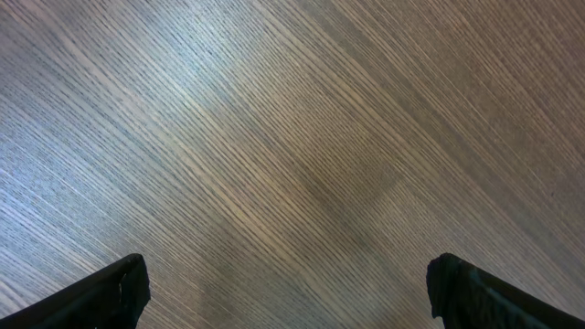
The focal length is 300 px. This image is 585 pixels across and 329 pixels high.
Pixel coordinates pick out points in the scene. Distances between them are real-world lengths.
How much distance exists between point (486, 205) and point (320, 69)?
0.491 ft

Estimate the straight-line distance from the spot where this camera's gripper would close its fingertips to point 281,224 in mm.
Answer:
97

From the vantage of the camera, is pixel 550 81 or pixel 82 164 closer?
pixel 82 164

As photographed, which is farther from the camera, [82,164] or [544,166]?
[544,166]

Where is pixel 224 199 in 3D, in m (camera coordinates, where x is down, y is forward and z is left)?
(0.022, 0.187, 0.044)

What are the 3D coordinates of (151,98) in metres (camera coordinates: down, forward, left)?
(-0.040, 0.175, 0.085)

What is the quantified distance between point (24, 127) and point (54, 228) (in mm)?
61

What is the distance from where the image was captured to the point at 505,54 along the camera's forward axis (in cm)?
19.7

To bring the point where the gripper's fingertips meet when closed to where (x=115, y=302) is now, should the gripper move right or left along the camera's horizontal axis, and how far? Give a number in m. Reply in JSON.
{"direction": "left", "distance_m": 0.047}

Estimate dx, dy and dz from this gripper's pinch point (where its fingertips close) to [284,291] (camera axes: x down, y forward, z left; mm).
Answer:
(50, 102, 5)

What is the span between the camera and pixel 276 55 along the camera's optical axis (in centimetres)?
18.1

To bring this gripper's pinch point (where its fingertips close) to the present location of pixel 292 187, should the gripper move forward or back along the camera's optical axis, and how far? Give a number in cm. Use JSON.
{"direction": "forward", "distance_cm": 9.5}

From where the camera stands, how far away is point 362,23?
0.185m

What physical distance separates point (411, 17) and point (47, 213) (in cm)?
25.4

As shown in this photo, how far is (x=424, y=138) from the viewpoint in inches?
7.75

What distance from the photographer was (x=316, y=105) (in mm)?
187

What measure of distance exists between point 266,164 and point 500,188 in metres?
0.165

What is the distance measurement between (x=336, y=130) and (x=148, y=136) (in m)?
0.115

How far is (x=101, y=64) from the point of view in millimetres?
171

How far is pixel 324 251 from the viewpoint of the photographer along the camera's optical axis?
19.8 centimetres

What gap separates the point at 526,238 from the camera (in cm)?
21.4

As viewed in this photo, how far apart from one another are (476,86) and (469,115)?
0.065 ft

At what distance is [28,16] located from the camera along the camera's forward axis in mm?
164

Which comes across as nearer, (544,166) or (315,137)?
(315,137)

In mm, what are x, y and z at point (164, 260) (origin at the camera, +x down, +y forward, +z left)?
(60, 186, 82)
